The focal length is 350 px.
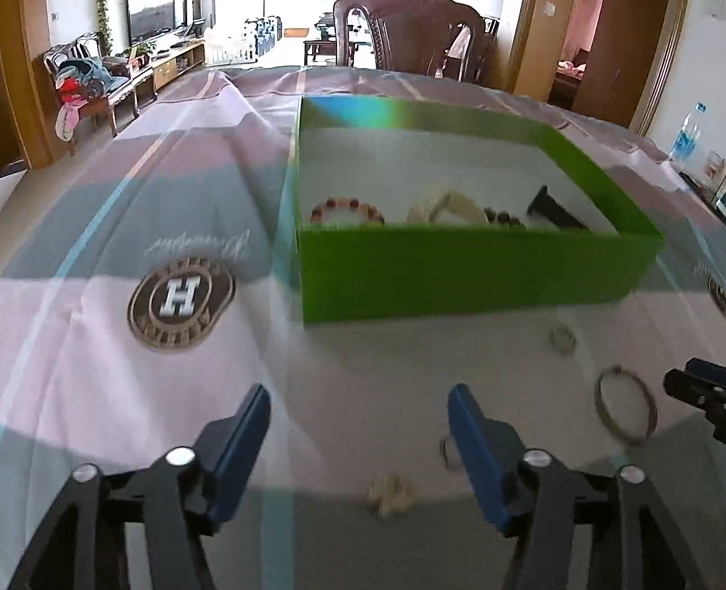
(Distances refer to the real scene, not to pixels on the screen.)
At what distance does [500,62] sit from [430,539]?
2631mm

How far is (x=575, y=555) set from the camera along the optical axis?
0.397ft

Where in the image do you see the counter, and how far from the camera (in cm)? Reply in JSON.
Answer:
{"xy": [75, 394], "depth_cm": 15.4}

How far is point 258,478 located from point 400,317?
4.95 inches

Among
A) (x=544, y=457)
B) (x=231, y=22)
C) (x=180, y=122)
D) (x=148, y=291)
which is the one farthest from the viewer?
(x=231, y=22)

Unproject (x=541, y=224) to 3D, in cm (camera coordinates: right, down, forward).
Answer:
(17.0, -6.8, 29.6)

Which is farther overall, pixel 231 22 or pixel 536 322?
pixel 231 22

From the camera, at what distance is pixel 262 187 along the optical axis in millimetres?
299

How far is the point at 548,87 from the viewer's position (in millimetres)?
1808

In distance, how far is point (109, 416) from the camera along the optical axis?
151 mm

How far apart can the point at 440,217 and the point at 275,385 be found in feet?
0.61

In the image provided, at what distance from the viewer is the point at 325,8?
155.10 inches

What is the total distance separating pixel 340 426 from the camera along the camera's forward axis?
0.17 metres

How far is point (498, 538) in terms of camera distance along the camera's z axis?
132 mm

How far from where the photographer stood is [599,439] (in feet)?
0.55

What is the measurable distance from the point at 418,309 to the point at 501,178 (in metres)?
0.23

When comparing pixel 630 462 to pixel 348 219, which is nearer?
pixel 630 462

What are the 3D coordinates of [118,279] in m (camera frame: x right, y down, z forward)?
(-0.184, -0.013, 0.216)
